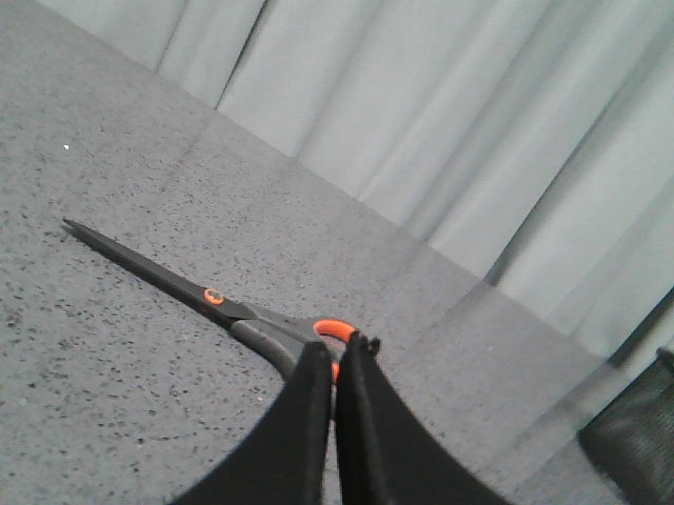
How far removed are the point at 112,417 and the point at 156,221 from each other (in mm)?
152

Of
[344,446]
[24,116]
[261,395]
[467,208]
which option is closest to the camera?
[344,446]

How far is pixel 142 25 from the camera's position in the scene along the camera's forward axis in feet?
1.801

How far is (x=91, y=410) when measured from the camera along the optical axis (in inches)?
7.28

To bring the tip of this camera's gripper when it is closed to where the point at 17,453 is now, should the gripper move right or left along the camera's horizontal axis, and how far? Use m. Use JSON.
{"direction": "left", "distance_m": 0.096}

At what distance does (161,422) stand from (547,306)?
59.5cm

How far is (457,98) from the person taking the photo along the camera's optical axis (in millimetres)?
573

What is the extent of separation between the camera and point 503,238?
66.4cm

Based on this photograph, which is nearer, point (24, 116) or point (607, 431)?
point (24, 116)

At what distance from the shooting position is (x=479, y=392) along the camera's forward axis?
1.295ft

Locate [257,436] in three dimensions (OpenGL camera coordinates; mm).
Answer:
(-12, -30, -76)

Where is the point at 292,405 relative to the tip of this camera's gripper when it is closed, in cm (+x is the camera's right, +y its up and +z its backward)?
(-0.7, 0.5, 3.2)

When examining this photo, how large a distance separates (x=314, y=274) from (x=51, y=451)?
240mm

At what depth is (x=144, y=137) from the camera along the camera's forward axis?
1.354 feet

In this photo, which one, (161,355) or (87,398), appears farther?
(161,355)

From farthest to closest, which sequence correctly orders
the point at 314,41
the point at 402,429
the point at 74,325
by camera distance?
1. the point at 314,41
2. the point at 74,325
3. the point at 402,429

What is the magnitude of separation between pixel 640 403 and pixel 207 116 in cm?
47.5

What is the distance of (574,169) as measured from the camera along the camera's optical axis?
0.647 m

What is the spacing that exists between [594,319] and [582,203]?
0.201m

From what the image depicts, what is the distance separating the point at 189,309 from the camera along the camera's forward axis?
0.265 m

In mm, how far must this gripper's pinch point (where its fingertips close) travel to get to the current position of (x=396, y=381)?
229

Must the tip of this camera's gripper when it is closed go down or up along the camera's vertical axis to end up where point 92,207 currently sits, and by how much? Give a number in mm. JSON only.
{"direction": "up", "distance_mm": 46}

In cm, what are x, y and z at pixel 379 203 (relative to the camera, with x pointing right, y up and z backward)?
(5.1, 3.4, -62.8)

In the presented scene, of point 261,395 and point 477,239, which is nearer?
point 261,395

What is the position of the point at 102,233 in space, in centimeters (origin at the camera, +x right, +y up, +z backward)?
(-12.4, -0.1, -27.6)

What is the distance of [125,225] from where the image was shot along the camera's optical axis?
29.4cm

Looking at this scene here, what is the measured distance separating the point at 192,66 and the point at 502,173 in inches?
14.60
